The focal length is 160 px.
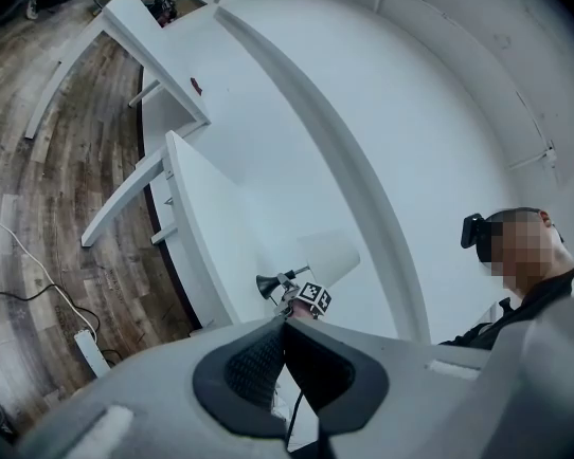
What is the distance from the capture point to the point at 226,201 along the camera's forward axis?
615 mm

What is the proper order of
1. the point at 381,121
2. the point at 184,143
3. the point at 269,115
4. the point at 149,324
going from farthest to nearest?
the point at 269,115 → the point at 381,121 → the point at 149,324 → the point at 184,143

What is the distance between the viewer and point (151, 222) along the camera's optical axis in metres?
0.963

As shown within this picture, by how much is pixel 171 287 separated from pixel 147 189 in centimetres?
76.5

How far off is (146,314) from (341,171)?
139.4 centimetres

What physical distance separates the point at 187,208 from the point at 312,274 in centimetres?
38.7

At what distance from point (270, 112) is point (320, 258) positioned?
3.417ft

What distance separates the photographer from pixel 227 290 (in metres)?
0.342

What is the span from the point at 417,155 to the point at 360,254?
27.05 inches

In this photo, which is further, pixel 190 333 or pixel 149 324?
pixel 190 333

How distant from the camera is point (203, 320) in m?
0.896

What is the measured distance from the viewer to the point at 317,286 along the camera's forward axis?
0.434m

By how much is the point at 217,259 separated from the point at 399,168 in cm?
97.1

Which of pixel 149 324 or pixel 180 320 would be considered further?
pixel 180 320

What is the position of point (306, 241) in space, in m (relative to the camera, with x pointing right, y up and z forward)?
(0.064, -0.039, 0.519)

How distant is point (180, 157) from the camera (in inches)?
14.95

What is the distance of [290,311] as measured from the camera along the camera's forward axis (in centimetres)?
42.0

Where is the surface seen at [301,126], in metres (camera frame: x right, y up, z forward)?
(0.096, 0.674, 0.956)

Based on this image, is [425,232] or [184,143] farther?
[425,232]

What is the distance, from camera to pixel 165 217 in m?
0.966

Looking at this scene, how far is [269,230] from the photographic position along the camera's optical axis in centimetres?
91.6

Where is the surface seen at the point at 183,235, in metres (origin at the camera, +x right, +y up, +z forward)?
(-0.260, -0.012, 0.362)

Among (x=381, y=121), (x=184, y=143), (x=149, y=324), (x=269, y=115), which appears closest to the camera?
(x=184, y=143)
